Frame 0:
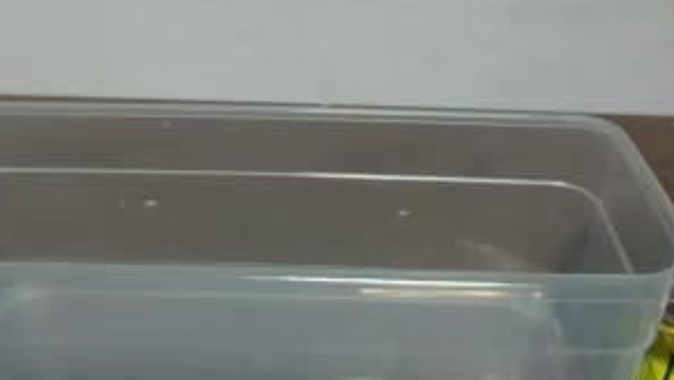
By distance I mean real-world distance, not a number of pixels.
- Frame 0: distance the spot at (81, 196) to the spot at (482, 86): 34.3 cm
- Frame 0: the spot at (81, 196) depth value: 37.0 cm
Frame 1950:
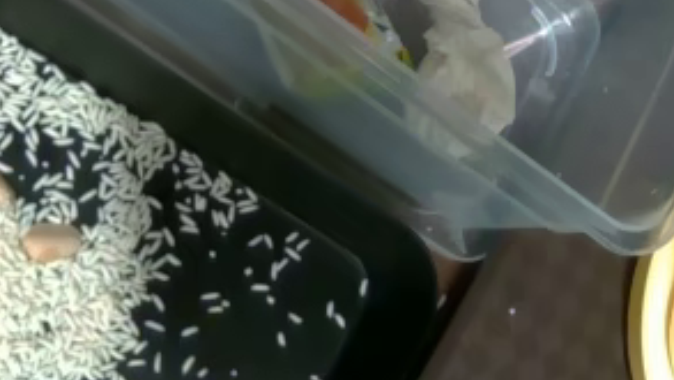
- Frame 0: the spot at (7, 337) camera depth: 25.5 cm
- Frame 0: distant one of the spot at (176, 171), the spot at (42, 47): The spot at (42, 47)
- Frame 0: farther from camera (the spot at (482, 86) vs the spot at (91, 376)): The spot at (482, 86)
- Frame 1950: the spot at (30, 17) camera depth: 26.3 cm
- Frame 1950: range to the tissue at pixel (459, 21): 29.4 cm
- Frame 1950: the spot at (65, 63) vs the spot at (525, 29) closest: The spot at (65, 63)
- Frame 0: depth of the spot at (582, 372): 25.5 cm
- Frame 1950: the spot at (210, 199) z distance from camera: 28.2 cm
